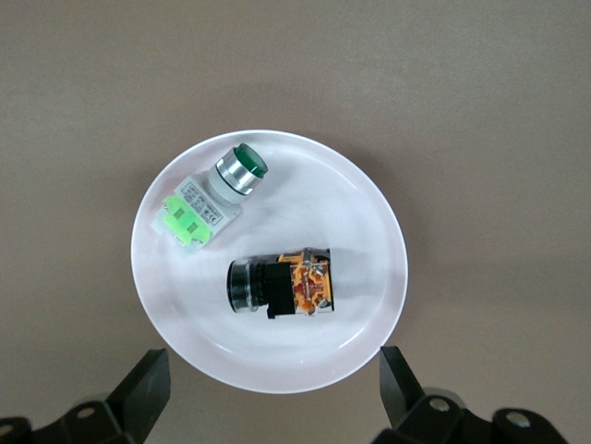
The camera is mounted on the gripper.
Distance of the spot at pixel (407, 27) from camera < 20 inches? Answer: Yes.
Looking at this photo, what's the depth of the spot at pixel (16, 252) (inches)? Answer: 10.9 inches, roughly.
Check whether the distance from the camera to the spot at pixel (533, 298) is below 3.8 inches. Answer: No.
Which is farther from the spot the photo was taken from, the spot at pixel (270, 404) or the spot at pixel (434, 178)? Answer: My answer is the spot at pixel (270, 404).
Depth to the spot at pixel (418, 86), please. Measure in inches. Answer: The spot at pixel (418, 86) sits about 8.3 inches away.
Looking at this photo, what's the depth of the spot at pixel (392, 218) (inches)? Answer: About 8.5 inches.
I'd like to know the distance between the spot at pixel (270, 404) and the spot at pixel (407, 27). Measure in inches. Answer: ~11.1 inches
